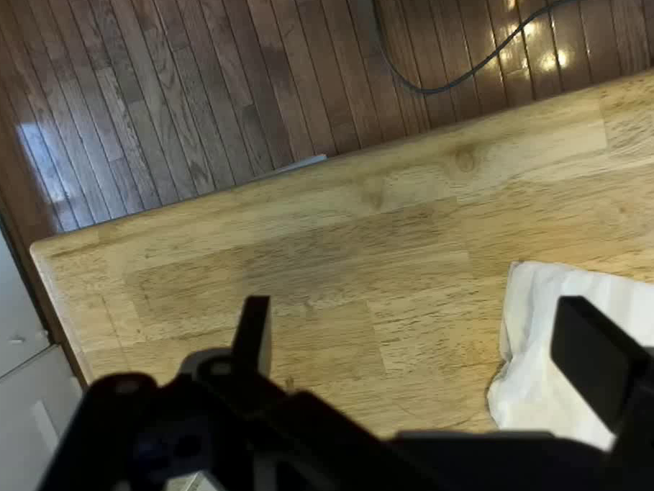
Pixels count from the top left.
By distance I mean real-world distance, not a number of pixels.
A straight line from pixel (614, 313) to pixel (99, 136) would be 1.40 m long.
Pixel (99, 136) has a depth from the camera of 1.44 m.
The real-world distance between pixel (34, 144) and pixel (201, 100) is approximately 0.54 m.
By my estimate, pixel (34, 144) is 1.49 m from the camera.
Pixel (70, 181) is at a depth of 1.50 m.
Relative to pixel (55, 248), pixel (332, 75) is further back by 0.86 m.
